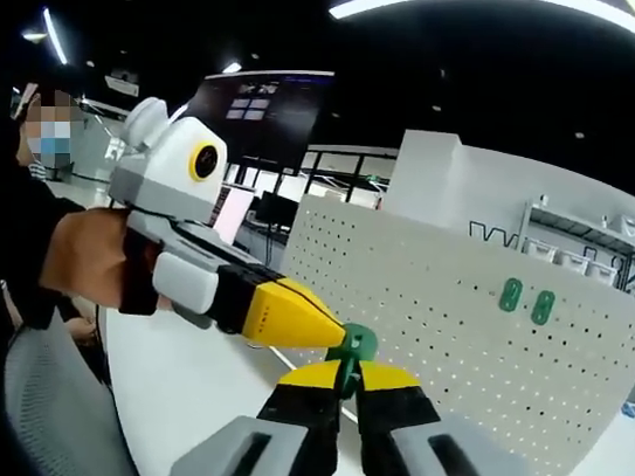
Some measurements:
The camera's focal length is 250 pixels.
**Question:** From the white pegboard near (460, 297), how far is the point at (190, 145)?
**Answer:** 34.2 centimeters

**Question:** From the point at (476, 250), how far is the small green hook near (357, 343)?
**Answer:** 25.5 centimeters

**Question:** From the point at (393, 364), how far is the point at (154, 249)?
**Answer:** 36.1 centimeters

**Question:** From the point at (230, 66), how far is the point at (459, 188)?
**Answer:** 336.9 centimeters

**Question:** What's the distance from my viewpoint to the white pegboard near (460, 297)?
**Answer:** 28.8 centimeters

